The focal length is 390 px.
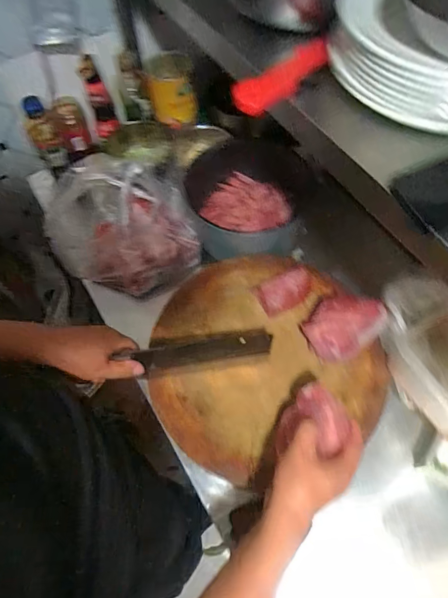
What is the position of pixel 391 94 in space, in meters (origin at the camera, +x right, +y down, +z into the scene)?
(0.149, -0.182, 0.345)

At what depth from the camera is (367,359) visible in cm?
60.5

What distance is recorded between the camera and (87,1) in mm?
682

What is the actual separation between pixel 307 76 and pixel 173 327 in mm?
409

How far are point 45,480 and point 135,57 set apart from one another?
2.654ft

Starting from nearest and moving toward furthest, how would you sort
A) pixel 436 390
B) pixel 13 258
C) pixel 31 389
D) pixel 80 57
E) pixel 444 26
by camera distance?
pixel 444 26, pixel 436 390, pixel 31 389, pixel 80 57, pixel 13 258

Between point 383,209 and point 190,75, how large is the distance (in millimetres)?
466

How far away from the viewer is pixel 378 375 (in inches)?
23.91

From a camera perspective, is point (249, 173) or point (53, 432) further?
point (249, 173)

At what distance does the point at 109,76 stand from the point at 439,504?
1055mm

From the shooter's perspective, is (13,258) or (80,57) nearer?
(80,57)

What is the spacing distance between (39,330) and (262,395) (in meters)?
0.326

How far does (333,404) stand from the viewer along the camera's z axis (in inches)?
19.65

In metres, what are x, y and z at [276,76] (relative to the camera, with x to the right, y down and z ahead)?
(0.058, -0.244, 0.424)

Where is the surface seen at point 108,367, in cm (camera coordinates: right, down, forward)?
(-15.0, 8.9, 50.3)

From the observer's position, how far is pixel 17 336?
0.453m

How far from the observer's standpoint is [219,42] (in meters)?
0.587

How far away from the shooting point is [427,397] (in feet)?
1.829

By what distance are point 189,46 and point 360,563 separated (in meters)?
0.927

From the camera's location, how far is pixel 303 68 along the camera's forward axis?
428 mm

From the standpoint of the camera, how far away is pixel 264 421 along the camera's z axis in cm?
58.3

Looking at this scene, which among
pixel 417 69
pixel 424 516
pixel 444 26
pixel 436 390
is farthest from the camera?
pixel 424 516

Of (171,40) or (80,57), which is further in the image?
(80,57)
